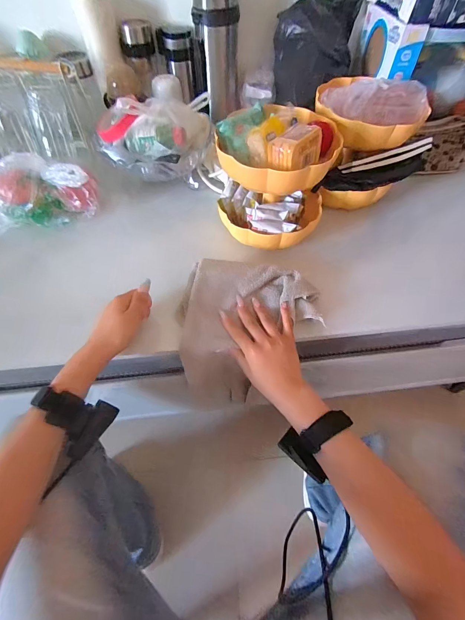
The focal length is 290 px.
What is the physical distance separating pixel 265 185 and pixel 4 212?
482mm

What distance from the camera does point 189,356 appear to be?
1.384 ft

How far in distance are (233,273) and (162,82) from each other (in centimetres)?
50.4

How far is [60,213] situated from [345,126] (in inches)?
21.12

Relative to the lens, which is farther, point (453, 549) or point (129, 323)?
point (129, 323)

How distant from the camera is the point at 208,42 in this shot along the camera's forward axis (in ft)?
2.00

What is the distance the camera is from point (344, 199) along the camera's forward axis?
545mm

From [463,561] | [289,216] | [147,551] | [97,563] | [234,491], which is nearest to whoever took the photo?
[463,561]

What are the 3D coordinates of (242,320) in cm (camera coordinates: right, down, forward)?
(1.5, 1.5, 42.7)

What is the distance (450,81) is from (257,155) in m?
0.58

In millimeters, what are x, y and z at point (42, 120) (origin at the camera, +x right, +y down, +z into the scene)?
(-361, -359, 554)

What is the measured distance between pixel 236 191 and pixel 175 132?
140 mm

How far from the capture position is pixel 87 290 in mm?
1008

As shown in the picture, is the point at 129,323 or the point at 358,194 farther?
the point at 358,194

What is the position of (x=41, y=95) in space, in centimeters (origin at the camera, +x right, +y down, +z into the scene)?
(-34.4, -38.6, 52.5)

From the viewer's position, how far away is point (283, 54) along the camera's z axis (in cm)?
62.7

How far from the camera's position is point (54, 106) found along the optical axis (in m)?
0.54

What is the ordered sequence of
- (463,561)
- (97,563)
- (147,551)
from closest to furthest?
1. (463,561)
2. (97,563)
3. (147,551)

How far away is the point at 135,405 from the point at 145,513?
21.8 centimetres

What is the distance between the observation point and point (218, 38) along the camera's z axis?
60.8 cm

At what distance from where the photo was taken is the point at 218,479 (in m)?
0.79

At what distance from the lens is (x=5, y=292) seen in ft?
2.68

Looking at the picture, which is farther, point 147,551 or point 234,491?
point 234,491
